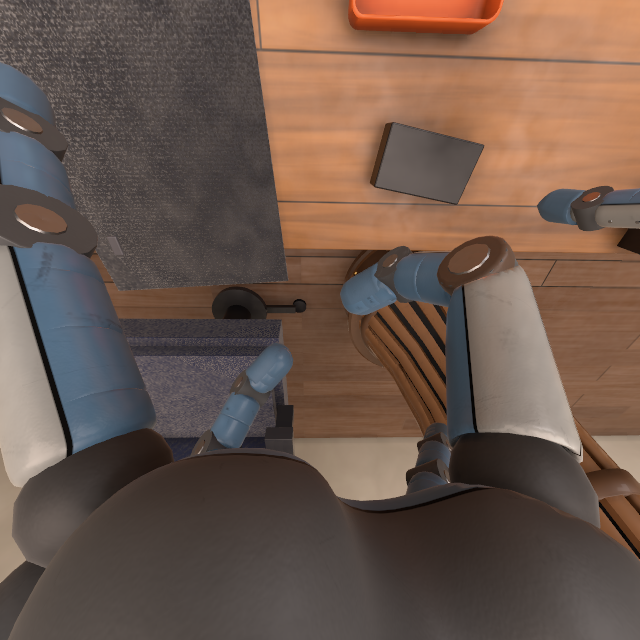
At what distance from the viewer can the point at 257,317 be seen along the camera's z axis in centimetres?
125.9

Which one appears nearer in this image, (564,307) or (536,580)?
(536,580)

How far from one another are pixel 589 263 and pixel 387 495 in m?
1.75

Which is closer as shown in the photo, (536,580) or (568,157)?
(536,580)

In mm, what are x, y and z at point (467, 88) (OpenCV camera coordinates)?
(159, -250, 280)

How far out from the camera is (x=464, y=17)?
0.812 ft

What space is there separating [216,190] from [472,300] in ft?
1.15

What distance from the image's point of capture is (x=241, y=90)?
0.27 m

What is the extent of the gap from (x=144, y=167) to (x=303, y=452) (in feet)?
6.68

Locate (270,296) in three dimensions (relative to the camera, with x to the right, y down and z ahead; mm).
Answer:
(-248, -118, 1298)

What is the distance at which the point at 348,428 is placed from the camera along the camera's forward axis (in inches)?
78.43

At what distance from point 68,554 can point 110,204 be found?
1.416 feet

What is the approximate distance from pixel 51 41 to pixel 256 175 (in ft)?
0.70

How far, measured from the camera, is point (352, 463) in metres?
1.91

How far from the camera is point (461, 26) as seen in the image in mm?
235

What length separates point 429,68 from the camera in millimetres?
270

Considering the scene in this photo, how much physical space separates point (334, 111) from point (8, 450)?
360 mm

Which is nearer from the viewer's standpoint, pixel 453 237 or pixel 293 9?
pixel 293 9

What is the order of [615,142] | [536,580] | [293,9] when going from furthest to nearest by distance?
[615,142] → [293,9] → [536,580]

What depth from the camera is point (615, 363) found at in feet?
5.36

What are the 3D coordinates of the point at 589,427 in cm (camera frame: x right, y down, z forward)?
(214.1, 85.4, 205.6)

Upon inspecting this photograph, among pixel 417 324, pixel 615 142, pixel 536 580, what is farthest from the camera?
pixel 417 324

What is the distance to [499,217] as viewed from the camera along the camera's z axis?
0.36 metres
